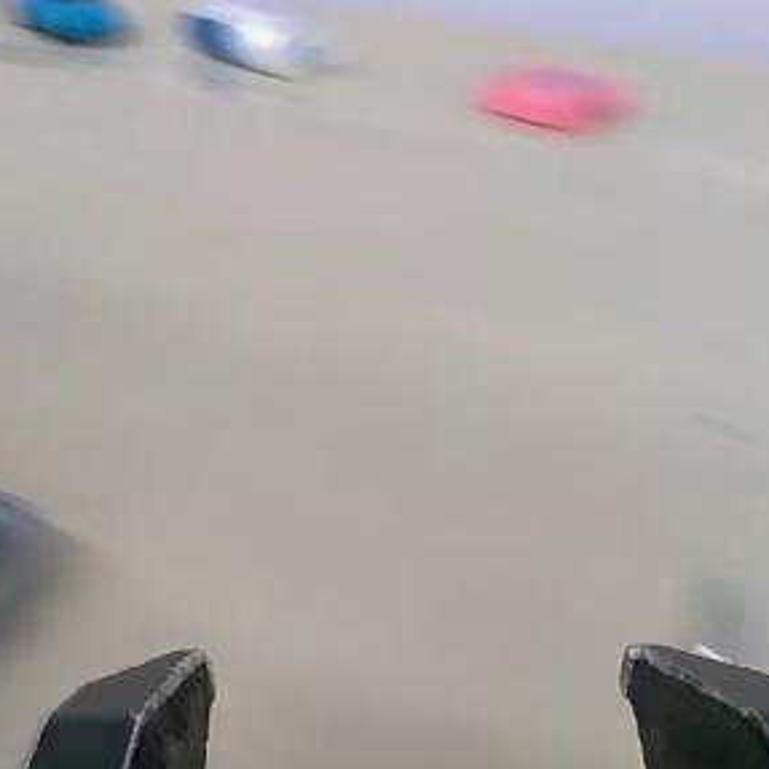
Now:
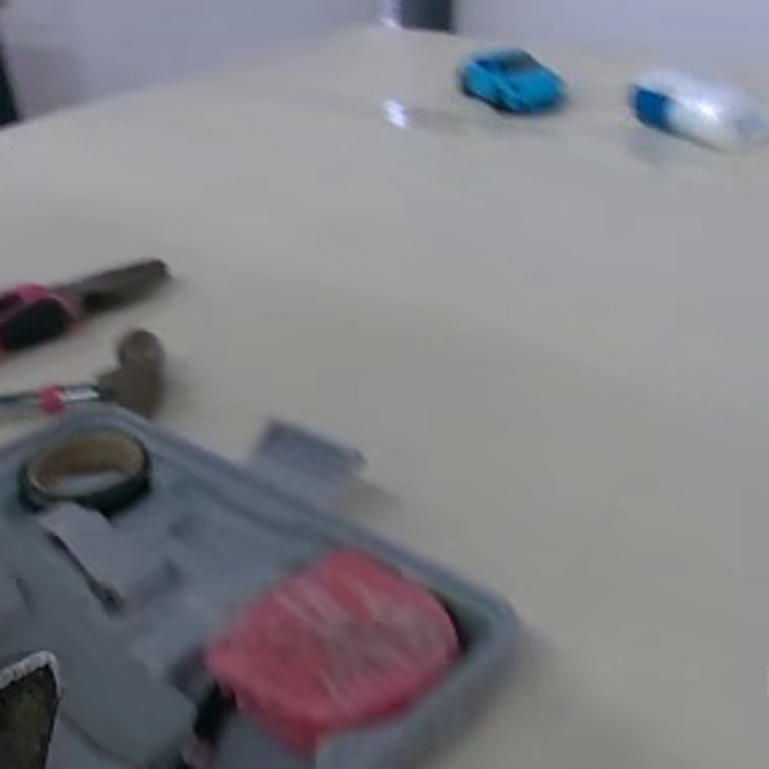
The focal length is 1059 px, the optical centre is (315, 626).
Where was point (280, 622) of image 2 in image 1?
out of view
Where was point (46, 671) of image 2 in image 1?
on the gripper
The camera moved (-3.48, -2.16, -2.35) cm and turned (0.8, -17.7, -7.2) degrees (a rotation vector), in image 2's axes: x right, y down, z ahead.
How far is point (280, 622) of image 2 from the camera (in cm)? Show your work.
In image 1: out of view, so can't triangulate
Estimated depth ≈ 27.8 cm
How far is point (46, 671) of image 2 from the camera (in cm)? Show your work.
In image 1: it moves with the camera, so can't triangulate
Estimated depth ≈ 10.0 cm
